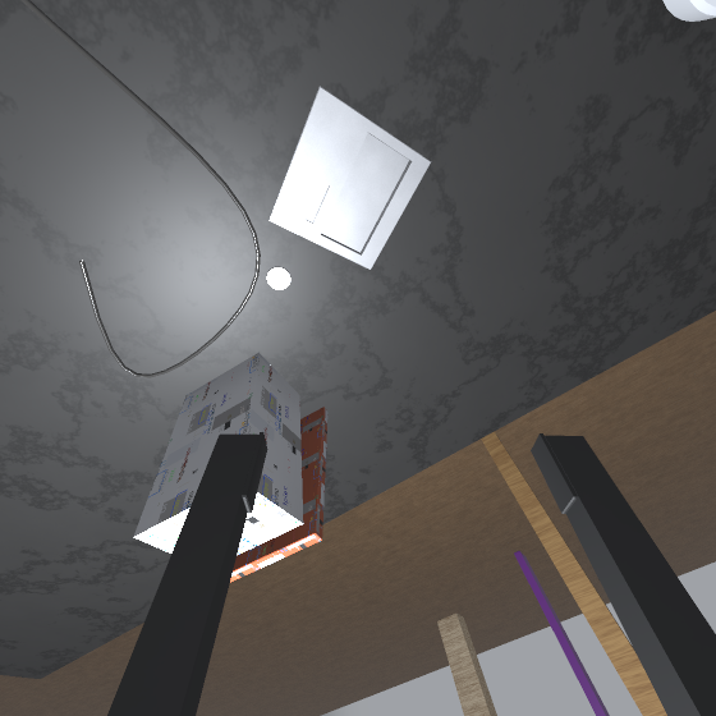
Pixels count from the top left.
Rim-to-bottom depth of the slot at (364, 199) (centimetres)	0.7
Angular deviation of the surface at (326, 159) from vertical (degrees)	90
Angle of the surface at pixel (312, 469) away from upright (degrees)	12
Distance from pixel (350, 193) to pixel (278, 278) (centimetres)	9.0
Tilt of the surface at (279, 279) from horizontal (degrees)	0
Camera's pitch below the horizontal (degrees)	54
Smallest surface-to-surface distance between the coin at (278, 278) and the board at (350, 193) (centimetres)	3.2
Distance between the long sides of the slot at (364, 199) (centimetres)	3.8
